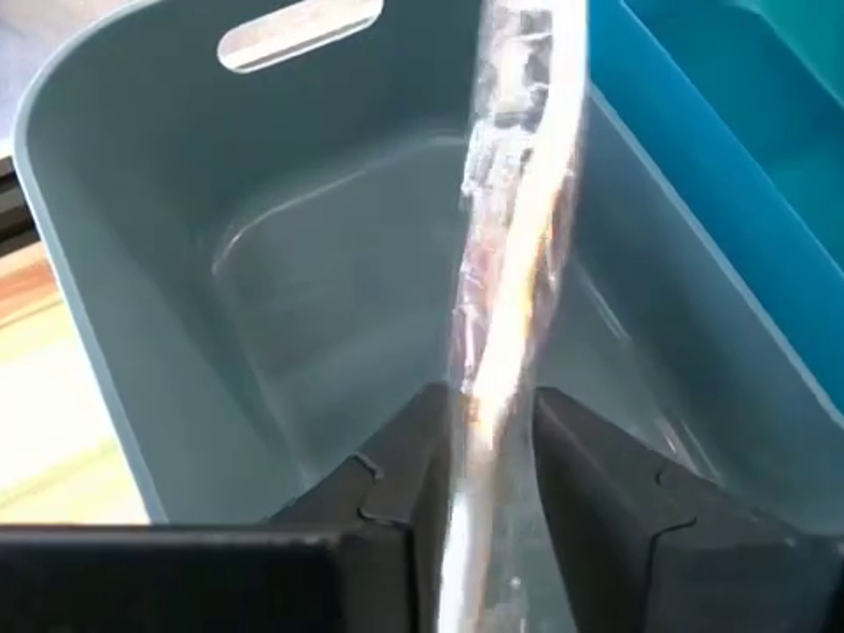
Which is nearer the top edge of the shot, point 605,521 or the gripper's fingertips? The gripper's fingertips
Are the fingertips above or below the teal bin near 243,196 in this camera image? Below
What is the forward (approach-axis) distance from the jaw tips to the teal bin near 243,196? Approximately 9.8 cm
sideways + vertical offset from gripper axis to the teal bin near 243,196 7.6 cm left, then 3.0 cm up
